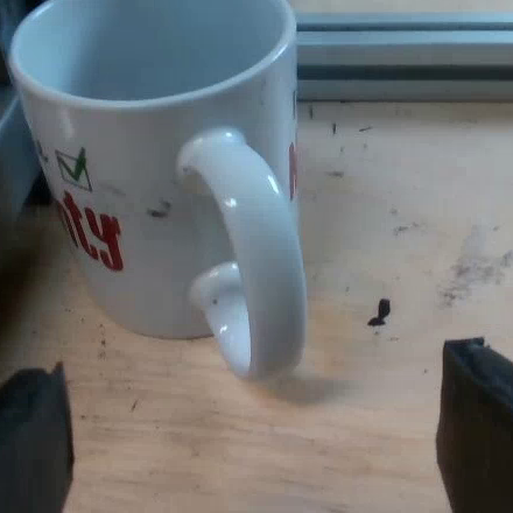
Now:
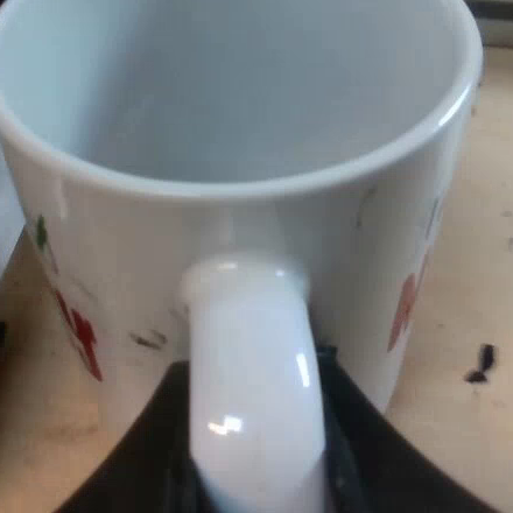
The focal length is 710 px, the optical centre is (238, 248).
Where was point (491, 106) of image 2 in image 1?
[378, 140]
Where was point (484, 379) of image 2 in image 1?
[382, 323]
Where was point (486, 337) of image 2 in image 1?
[383, 294]
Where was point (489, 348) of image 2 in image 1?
[385, 301]
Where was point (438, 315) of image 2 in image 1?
[345, 283]
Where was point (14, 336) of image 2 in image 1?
[1, 324]
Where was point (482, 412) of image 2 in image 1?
[381, 345]
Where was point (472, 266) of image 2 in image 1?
[369, 248]
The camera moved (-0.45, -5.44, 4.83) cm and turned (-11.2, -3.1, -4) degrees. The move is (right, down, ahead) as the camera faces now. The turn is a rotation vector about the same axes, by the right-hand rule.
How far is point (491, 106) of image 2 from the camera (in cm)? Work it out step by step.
Match in image 1: (378, 140)
Lens distortion: small
Without the rotation = (378, 140) rotated by (11.2, 3.1, 4) degrees = (439, 2)
Disparity in y = 2 − 106 = -104 px
Pixels from centre = 2 − 248 = -246 px
Depth = (focal length × move down − pixels from centre × move ahead) / disparity = (710 × (-5.44) − (-246) × 4.83) / (-104) = (-3862.4 − (-1188.18)) / (-104) = -2674.22 / (-104) = 25.7 cm
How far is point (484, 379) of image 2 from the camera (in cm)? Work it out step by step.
Match in image 1: (382, 323)
Lens distortion: small
Without the rotation = (382, 323) rotated by (11.2, 3.1, 4) degrees = (421, 195)
Disparity in y = 195 − 379 = -184 px
Pixels from centre = 195 − 248 = -53 px
Depth = (focal length × move down − pixels from centre × move ahead) / disparity = (710 × (-5.44) − (-53) × 4.83) / (-184) = (-3862.4 − (-255.99)) / (-184) = -3606.41 / (-184) = 19.6 cm
